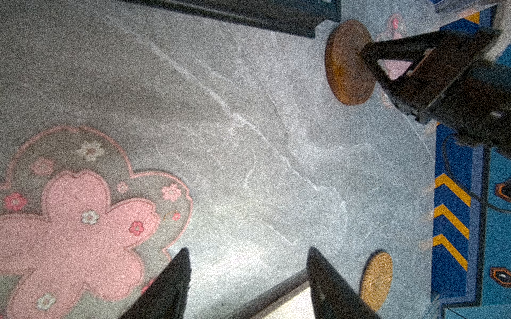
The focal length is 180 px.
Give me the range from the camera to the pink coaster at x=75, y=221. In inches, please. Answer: 5.1 inches
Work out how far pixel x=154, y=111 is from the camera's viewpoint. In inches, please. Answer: 5.9 inches
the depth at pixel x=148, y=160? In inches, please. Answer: 5.9 inches
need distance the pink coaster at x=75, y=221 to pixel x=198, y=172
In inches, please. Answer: 3.6 inches
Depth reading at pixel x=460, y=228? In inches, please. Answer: 19.0 inches
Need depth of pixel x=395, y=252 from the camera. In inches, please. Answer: 14.9 inches
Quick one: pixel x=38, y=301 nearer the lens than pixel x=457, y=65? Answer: yes
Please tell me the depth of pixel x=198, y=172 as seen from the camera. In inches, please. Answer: 6.7 inches
